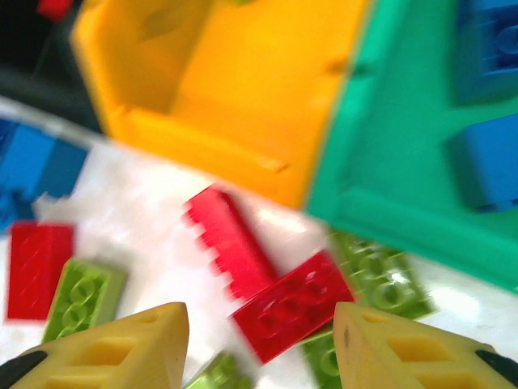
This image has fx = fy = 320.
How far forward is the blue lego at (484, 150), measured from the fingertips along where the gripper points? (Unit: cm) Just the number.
7.4
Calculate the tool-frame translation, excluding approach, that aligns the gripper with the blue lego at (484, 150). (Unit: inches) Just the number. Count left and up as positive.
(-4.2, 1.1)
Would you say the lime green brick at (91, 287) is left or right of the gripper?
left
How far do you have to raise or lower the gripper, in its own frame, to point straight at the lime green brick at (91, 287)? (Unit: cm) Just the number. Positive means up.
-6.7
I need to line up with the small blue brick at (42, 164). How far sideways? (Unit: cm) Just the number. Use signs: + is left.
13.8
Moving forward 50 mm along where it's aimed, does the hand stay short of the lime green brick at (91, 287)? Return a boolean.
True
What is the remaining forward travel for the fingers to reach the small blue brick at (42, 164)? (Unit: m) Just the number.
0.122
